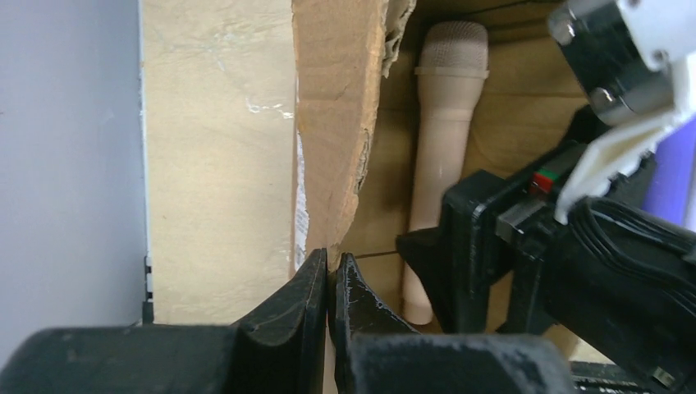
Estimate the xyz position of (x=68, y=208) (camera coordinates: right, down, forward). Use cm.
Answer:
(-25.5, 0.9, 31.5)

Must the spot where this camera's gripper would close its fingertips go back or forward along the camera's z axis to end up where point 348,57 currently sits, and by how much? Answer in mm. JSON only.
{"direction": "back", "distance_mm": 28}

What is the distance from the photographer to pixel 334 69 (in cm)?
13.1

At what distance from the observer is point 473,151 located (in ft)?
0.891

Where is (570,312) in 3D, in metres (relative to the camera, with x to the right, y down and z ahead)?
(0.084, 0.044, 0.135)

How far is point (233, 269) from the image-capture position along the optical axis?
0.360m

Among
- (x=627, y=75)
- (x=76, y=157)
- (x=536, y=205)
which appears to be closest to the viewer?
(x=627, y=75)

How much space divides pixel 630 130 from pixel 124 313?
0.462 metres

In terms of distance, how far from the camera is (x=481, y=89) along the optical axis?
25.1 centimetres

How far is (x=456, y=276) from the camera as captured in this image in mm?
156

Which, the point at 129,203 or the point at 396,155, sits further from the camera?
the point at 129,203

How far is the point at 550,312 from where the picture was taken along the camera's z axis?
0.471 feet

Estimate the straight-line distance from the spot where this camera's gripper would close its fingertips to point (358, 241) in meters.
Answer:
0.129

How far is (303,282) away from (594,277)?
0.103 meters

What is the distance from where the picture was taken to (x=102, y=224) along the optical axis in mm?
349

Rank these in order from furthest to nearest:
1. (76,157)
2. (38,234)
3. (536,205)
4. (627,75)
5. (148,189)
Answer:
1. (148,189)
2. (76,157)
3. (38,234)
4. (536,205)
5. (627,75)

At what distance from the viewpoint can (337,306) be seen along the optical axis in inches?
3.43

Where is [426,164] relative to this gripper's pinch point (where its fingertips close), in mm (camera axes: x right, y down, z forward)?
(62, -50, 116)

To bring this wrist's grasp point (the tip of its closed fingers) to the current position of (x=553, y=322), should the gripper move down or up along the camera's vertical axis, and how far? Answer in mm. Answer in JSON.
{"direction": "down", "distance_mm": 29}

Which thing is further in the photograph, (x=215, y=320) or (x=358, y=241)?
(x=215, y=320)

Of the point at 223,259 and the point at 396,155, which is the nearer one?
the point at 396,155

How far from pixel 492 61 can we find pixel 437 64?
43mm

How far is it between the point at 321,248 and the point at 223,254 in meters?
0.252

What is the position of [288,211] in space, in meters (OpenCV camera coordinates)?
(-0.062, 0.013, 0.345)

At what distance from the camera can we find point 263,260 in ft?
1.166

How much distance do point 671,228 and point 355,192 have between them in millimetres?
109

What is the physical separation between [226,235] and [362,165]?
10.75 inches
